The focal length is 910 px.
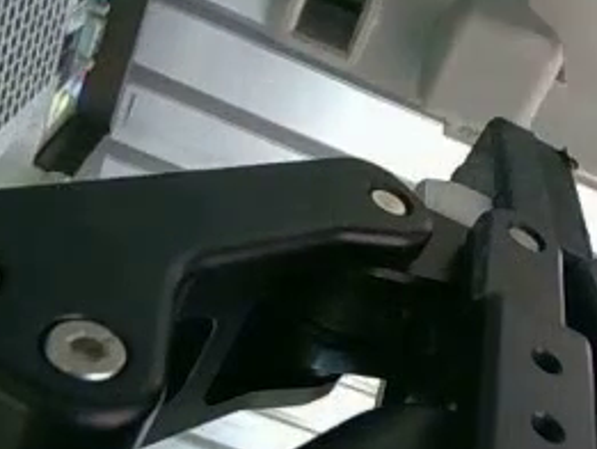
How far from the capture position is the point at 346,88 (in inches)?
14.98

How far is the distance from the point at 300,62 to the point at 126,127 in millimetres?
84

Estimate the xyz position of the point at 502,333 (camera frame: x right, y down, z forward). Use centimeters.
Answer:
(2.1, 1.1, 9.4)

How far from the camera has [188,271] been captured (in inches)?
3.65

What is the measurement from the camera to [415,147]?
38.9 centimetres

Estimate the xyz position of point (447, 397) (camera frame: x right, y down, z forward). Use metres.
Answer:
(0.017, 0.020, 0.102)

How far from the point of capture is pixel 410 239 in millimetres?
113

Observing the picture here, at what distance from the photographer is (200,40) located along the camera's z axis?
1.254 feet

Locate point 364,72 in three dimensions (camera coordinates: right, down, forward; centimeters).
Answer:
(2.7, -6.2, 36.9)

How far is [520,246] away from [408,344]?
2.0 cm

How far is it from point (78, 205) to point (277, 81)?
0.973 feet

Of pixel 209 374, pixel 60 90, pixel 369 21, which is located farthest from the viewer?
pixel 60 90

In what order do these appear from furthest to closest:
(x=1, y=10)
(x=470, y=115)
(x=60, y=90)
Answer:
(x=60, y=90) > (x=1, y=10) > (x=470, y=115)

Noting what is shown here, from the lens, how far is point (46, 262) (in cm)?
8.6

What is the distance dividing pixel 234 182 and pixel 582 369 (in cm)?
4.5

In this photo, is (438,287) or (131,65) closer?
(438,287)

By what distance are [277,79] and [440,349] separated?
0.285 metres

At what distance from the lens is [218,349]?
106 millimetres

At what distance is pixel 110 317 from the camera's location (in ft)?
0.271

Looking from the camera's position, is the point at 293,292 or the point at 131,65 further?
the point at 131,65

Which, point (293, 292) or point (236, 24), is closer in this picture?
point (293, 292)

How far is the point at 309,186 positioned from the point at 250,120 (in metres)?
0.289

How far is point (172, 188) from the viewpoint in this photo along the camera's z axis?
0.335 ft
